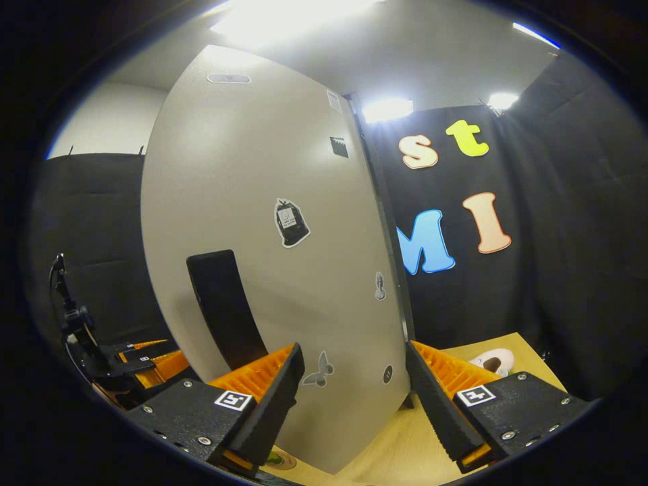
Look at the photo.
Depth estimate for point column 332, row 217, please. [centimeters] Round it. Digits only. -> 28
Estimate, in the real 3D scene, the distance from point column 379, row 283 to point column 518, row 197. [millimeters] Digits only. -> 888
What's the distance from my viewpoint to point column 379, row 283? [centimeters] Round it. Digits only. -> 34
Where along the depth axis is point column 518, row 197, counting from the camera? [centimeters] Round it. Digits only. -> 65
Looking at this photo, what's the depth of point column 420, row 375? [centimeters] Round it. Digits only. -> 9
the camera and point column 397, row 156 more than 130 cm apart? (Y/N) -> N
